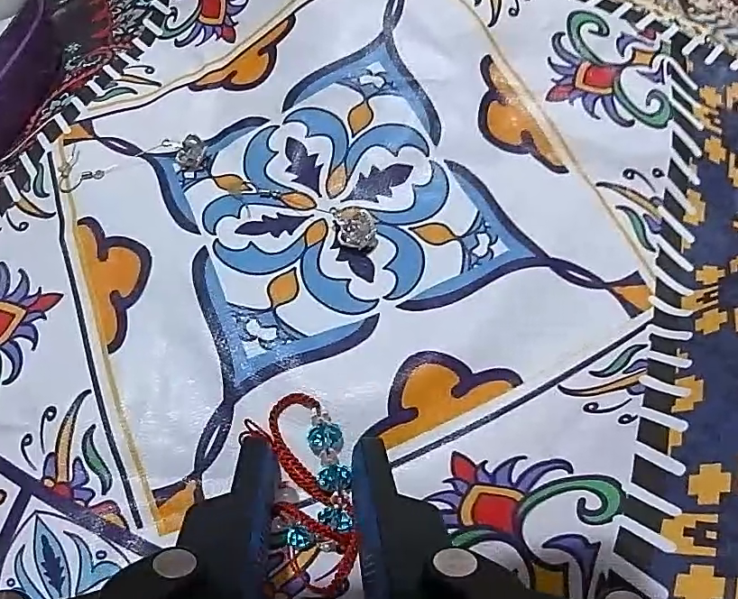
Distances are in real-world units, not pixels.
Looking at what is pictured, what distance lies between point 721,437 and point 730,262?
0.069 m

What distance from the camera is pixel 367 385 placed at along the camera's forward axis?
0.128 metres

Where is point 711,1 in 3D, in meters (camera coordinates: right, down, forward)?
(0.291, -0.245, 0.349)

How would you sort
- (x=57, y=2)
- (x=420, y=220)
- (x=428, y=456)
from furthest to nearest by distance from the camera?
(x=57, y=2), (x=420, y=220), (x=428, y=456)

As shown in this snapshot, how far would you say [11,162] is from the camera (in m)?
0.159

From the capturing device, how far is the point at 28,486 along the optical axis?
0.359 feet

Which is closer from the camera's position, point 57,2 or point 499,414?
point 499,414

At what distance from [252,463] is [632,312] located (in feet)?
0.335

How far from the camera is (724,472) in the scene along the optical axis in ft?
0.277

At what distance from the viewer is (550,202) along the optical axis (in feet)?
0.499

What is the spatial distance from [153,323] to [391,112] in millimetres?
92

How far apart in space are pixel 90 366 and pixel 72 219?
0.049 meters

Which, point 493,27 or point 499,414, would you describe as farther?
point 493,27

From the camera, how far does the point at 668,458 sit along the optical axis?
95 millimetres

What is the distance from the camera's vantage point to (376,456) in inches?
4.29

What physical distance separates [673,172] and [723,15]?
32.5 cm

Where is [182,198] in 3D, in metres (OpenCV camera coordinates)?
(-0.053, -0.030, 0.153)

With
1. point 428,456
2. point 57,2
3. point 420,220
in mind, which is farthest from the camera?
point 57,2

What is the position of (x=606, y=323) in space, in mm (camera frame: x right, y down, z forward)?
(62, 6, 135)

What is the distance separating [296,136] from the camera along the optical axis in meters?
0.163

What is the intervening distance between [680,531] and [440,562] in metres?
0.044

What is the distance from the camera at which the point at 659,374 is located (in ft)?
0.384

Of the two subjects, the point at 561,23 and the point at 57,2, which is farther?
the point at 57,2
